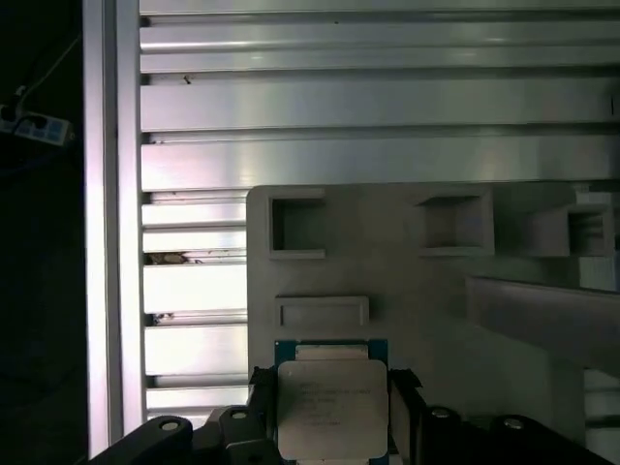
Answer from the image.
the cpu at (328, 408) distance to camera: 14 cm
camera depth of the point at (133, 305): 25 cm
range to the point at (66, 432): 104 cm
